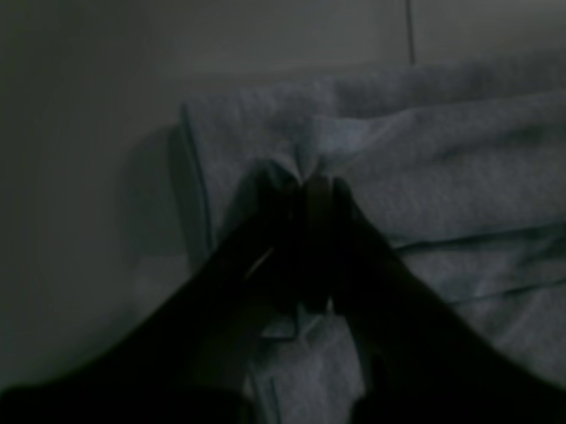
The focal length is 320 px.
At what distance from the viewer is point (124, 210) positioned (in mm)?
132

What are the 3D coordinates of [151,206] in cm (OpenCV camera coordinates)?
(-5.2, -0.2, 13.3)

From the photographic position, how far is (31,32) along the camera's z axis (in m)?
0.12

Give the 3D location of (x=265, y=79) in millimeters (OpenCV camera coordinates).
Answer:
(-7, -55, 135)

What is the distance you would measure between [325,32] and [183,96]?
0.07 metres

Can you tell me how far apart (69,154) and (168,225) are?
0.04 meters

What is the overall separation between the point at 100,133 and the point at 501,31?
18.6 centimetres

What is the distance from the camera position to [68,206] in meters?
0.13

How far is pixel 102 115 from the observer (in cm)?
12.8

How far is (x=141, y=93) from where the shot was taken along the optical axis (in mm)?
130

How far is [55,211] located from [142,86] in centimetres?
5.8

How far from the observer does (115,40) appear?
5.01 inches

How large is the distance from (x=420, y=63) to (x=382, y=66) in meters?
0.02

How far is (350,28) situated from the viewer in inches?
5.42

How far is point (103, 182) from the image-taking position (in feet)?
0.43

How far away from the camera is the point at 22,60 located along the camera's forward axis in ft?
0.41

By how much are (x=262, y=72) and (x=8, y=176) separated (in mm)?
103

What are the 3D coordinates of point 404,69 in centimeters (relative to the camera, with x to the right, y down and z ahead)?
(5.5, -6.4, 14.0)
